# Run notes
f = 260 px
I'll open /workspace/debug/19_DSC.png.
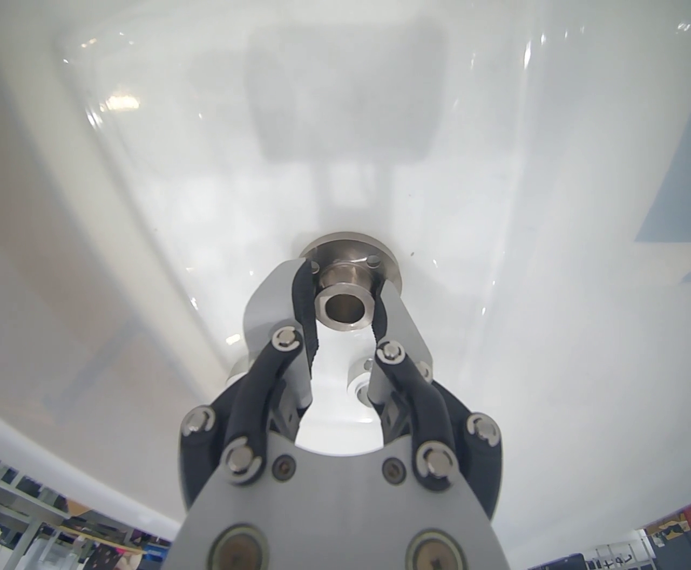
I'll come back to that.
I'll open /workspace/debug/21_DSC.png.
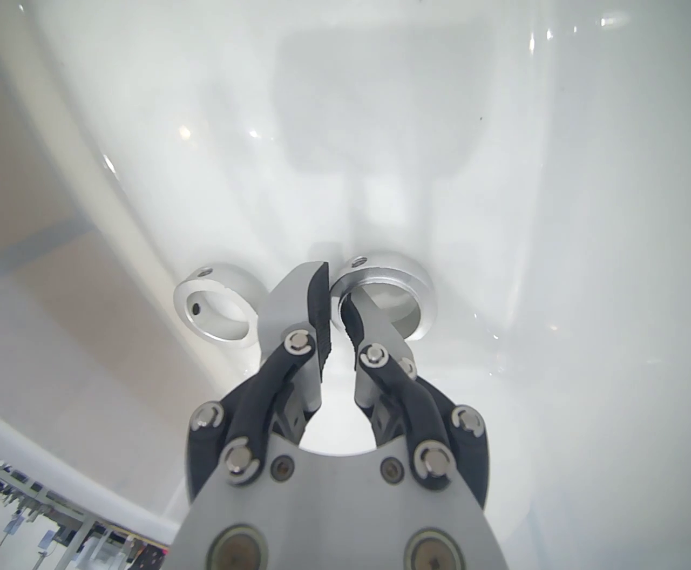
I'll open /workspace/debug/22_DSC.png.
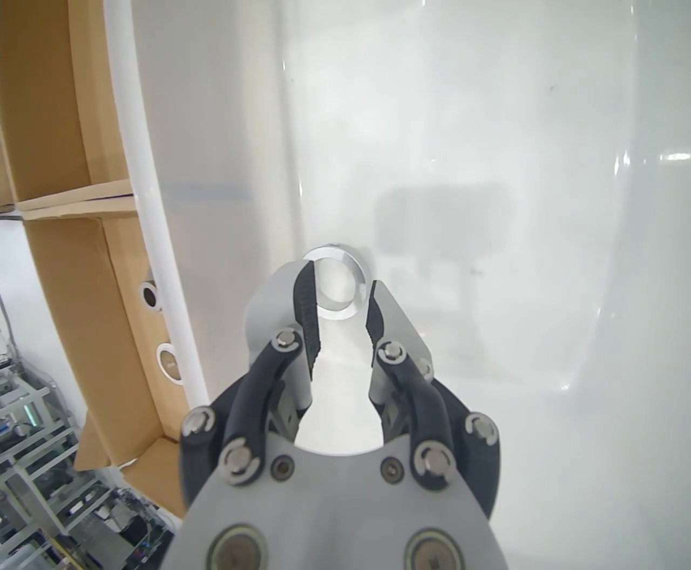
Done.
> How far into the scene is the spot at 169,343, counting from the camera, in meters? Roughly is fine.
Approximately 0.28 m.
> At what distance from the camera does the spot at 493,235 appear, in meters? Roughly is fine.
Approximately 0.14 m.
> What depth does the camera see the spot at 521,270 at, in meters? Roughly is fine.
Approximately 0.14 m.
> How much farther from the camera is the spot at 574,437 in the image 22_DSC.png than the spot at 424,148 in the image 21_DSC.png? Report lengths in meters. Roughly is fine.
0.06 m.
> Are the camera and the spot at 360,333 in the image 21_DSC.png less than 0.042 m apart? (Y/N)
N.
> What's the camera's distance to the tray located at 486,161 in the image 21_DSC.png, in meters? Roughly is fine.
Approximately 0.09 m.
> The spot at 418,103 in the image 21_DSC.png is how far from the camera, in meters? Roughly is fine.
Approximately 0.08 m.
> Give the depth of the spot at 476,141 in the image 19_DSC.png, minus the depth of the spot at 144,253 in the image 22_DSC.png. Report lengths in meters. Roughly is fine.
-0.15 m.
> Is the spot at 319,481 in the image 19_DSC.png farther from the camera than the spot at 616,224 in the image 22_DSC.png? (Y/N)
N.
